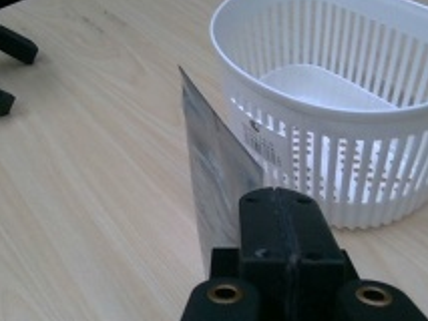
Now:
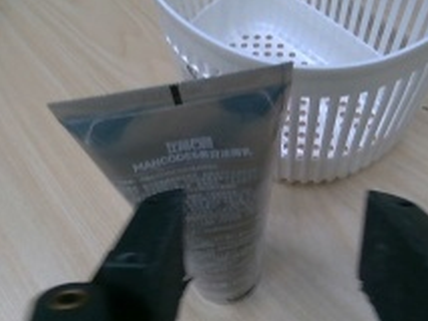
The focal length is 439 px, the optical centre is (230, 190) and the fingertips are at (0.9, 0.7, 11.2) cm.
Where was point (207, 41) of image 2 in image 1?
[274, 93]
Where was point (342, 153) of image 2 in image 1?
[387, 198]
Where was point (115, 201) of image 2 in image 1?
[174, 247]
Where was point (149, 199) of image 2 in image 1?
[246, 197]
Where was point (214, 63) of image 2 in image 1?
[278, 114]
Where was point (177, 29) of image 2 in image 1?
[244, 86]
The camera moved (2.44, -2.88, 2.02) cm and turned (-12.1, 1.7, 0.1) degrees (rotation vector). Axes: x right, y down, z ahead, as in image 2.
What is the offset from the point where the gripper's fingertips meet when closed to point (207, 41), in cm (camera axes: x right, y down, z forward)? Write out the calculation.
Same point in image 1: (274, 93)
Lens distortion: small
Without the rotation = (274, 93) rotated by (12.1, -1.7, -0.1) degrees = (263, -10)
Parallax in x = 263 - 207 = 56 px
Pixels from centre = 263 - 230 = 33 px
Depth = (focal length * move right - pixels from centre * move ahead) / parallax = (439 * 2.44 - 33 * 2.02) / 56 = (1071.16 - 66.66) / 56 = 1004.5 / 56 = 17.9 cm
Right of the camera = (x - centre x) * depth / focal length = (207 - 230) * 17.9 / 439 = -0.9 cm
Down from the camera = (y - centre y) * depth / focal length = (41 - 190) * 17.9 / 439 = -6.1 cm
Offset = (right, down, depth) - fingertips = (-0.9, -6.1, 17.9) - (0.9, 0.7, 11.2) = (-1.8, -6.8, 6.7) cm
Between the fingers? no
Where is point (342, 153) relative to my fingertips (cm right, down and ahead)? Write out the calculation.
Same point in image 1: (387, 198)
Lens distortion: small
Without the rotation = (387, 198) rotated by (12.1, -1.7, -0.1) degrees = (375, 104)
Parallax in y = 104 - 153 = -49 px
Pixels from centre = 104 - 190 = -86 px
Depth = (focal length * move down - pixels from centre * move ahead) / parallax = (439 * (-2.88) - (-86) * 2.02) / (-49) = (-1264.32 - (-173.72)) / (-49) = -1090.6 / (-49) = 22.3 cm
Right of the camera = (x - centre x) * depth / focal length = (342 - 230) * 22.3 / 439 = 5.7 cm
Down from the camera = (y - centre y) * depth / focal length = (153 - 190) * 22.3 / 439 = -1.9 cm
Offset = (right, down, depth) - fingertips = (5.7, -1.9, 22.3) - (0.9, 0.7, 11.2) = (4.8, -2.6, 11.1) cm
Between the fingers? no
